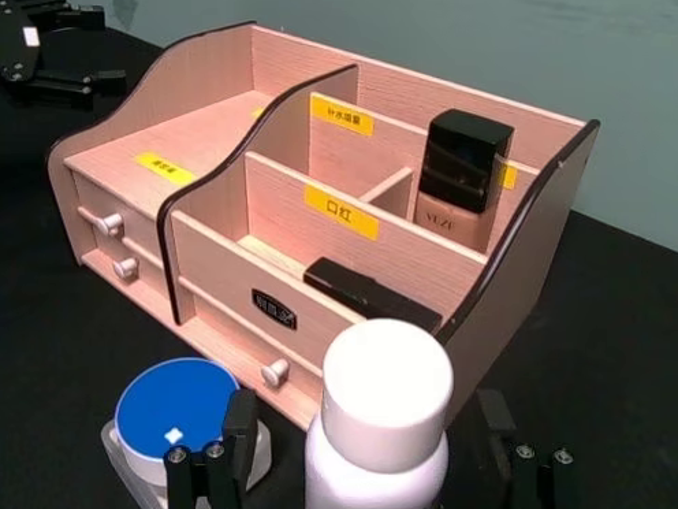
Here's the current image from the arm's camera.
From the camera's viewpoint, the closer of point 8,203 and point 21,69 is point 21,69.
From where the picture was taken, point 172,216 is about 11.5 inches away.
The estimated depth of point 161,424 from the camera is 9.0 inches.
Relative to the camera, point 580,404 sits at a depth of 12.4 inches.
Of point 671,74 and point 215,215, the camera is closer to point 215,215.
